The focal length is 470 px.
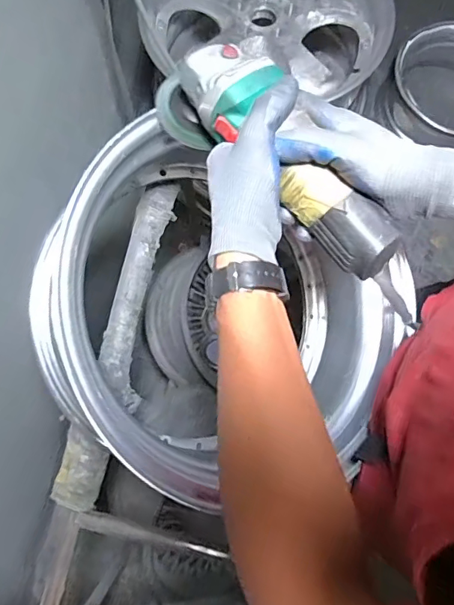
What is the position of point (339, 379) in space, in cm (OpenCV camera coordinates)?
(13.4, 8.7, 59.1)

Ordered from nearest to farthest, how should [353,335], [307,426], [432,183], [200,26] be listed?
1. [307,426]
2. [432,183]
3. [353,335]
4. [200,26]

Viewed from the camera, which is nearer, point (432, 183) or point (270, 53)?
point (432, 183)

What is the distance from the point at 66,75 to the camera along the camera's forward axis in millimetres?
716

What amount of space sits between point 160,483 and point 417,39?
1373mm

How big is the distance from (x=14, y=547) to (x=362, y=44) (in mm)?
1169

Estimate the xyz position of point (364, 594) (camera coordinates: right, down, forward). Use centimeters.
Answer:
(6.8, 14.3, 26.3)

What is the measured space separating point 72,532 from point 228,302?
0.372 metres

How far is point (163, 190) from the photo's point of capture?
0.636m

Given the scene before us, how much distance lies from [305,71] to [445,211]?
0.559m

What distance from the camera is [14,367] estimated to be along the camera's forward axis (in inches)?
30.18

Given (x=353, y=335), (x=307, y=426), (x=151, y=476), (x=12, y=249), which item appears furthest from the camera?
(x=12, y=249)

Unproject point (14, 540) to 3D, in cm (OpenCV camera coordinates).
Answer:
(-40.0, 43.5, 93.3)

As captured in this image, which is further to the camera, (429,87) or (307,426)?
(429,87)

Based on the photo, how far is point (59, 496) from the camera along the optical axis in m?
0.554

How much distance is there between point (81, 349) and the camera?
1.367 ft

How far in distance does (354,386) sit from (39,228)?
0.571 metres

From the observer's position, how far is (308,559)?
0.268 m

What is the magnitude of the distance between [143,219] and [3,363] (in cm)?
34.4

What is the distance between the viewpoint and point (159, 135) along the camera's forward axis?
46.1 centimetres

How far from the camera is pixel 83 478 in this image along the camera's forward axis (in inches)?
21.92

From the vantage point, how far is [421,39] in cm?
127.2

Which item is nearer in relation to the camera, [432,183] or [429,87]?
[432,183]
